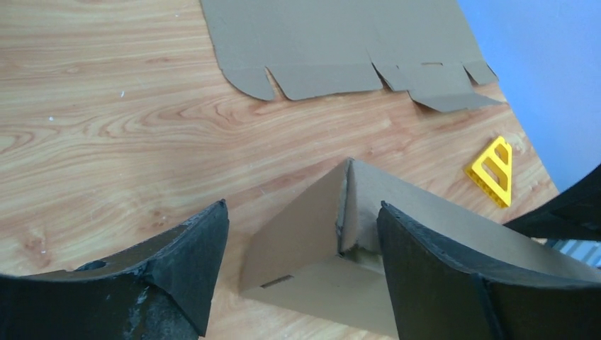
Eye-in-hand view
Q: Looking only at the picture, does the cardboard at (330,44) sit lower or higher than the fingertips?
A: Higher
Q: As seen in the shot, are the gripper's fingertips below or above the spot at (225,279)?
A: Above
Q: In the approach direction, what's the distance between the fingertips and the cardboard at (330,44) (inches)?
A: 14.1 in
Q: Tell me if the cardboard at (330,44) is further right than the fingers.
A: Yes
